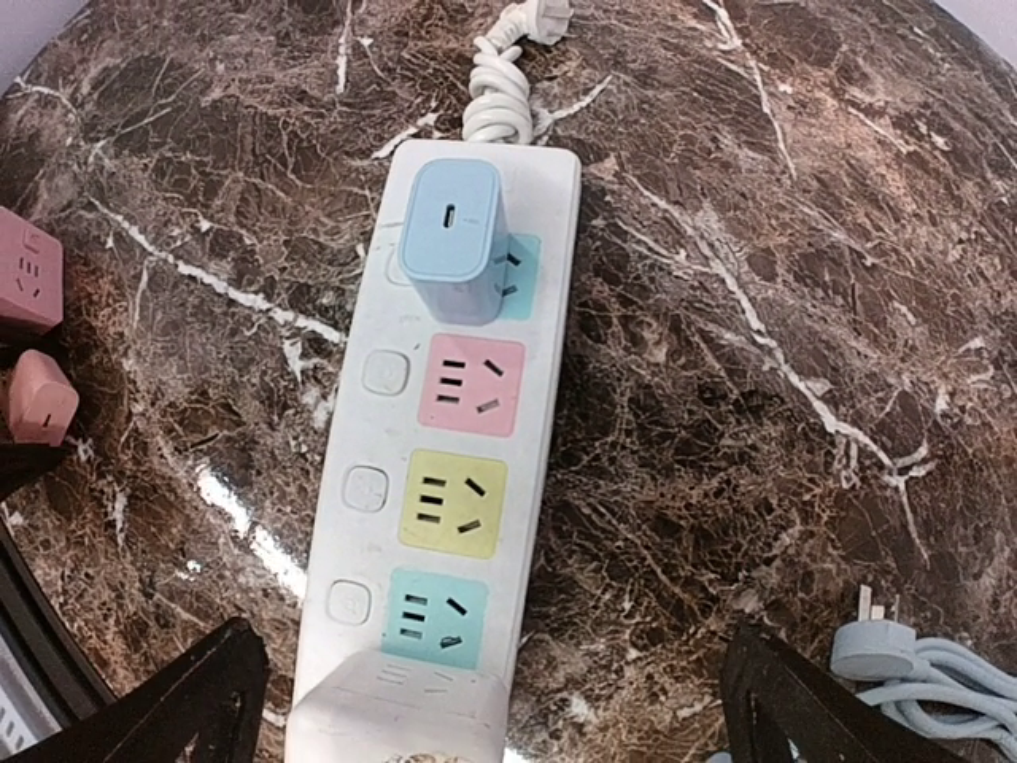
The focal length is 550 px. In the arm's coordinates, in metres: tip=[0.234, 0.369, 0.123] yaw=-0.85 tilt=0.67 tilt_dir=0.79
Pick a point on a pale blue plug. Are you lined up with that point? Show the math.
Pale blue plug: at (453, 247)
Where the gripper would land if lowered straight down: (510, 592)
Offset right in the picture: about -0.014 m
Offset up in the picture: about 0.103 m
Picture right, in the arm's axes = (cos(yaw), sin(yaw)) = (cos(-0.85), sin(-0.85)) = (0.660, -0.751)
Picture up, in the arm's axes = (-sin(yaw), cos(yaw)) = (0.751, 0.660)
Move = offset right * picture right + offset up * picture up = -0.014 * (0.660, -0.751) + 0.103 * (0.751, 0.660) = (0.068, 0.078) m
New position = tip + move = (0.234, 0.369) + (0.068, 0.078) = (0.302, 0.447) m
Length of the move = sqrt(0.068^2 + 0.078^2) = 0.103 m
Lined up (within 0.02 m)? 0.103 >= 0.02, so no
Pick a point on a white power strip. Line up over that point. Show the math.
White power strip: at (429, 507)
Where the gripper would land if lowered straight down: (510, 592)
Offset right in the picture: about -0.028 m
Offset up in the picture: about 0.029 m
Picture right, in the arm's axes = (cos(yaw), sin(yaw)) = (cos(-0.85), sin(-0.85)) = (0.660, -0.751)
Picture up, in the arm's axes = (-sin(yaw), cos(yaw)) = (0.751, 0.660)
Move = offset right * picture right + offset up * picture up = -0.028 * (0.660, -0.751) + 0.029 * (0.751, 0.660) = (0.003, 0.040) m
New position = tip + move = (0.234, 0.369) + (0.003, 0.040) = (0.237, 0.409) m
Length of the move = sqrt(0.003^2 + 0.040^2) = 0.040 m
Lined up to begin with (within 0.02 m)? 0.040 >= 0.02, so no
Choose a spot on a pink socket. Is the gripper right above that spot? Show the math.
Pink socket: at (474, 374)
Where the gripper would land if lowered straight down: (510, 592)
Offset right in the picture: about -0.013 m
Offset up in the picture: about 0.075 m
Picture right, in the arm's axes = (cos(yaw), sin(yaw)) = (cos(-0.85), sin(-0.85)) = (0.660, -0.751)
Picture up, in the arm's axes = (-sin(yaw), cos(yaw)) = (0.751, 0.660)
Move = offset right * picture right + offset up * picture up = -0.013 * (0.660, -0.751) + 0.075 * (0.751, 0.660) = (0.048, 0.059) m
New position = tip + move = (0.234, 0.369) + (0.048, 0.059) = (0.282, 0.428) m
Length of the move = sqrt(0.048^2 + 0.059^2) = 0.076 m
Lined up (within 0.02 m)? 0.076 >= 0.02, so no
